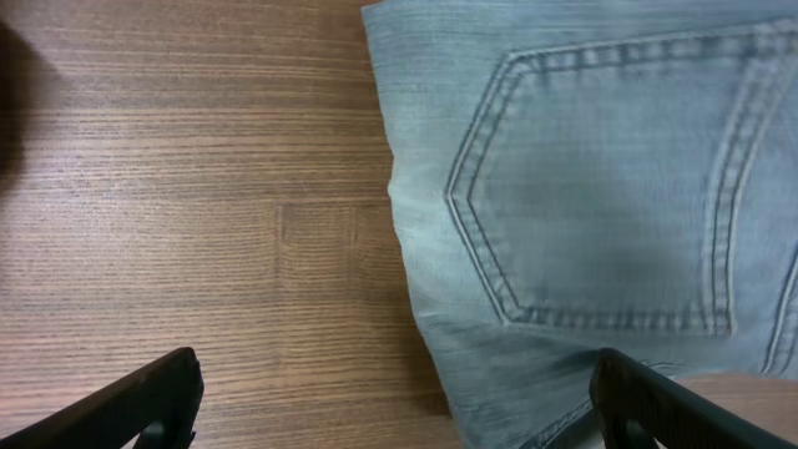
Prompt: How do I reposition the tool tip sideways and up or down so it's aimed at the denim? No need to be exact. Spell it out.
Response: Right eleven centimetres, then up three centimetres.

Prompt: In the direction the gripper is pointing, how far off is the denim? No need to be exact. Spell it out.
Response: Sixteen centimetres.

